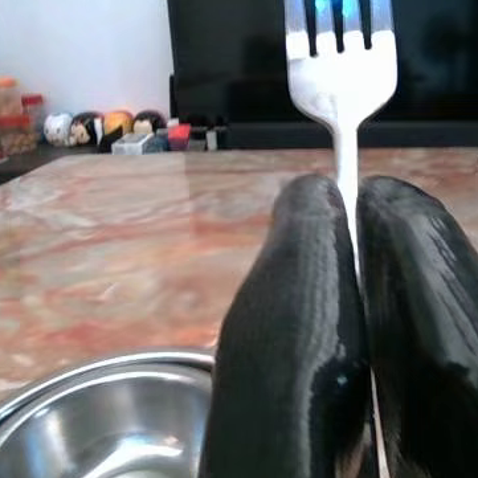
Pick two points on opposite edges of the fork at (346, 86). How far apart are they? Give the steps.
Actual span ≈ 2.4 cm
Opposite edges: (290, 89), (396, 84)
Span in pixels = √((396 − 290)² + (89 − 84)²) = 106 px
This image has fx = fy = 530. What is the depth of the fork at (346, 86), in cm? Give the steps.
Distance from the camera = focal length × actual span ÷ span in pixels = 530 × 2.4 ÷ 106 = 12.0 cm
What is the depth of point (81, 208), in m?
0.69
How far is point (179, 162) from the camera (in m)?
0.91
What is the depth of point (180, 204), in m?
0.68
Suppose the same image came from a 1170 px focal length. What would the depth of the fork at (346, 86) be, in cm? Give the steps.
Distance from the camera = focal length × actual span ÷ span in pixels = 1170 × 2.4 ÷ 106 = 26.5 cm
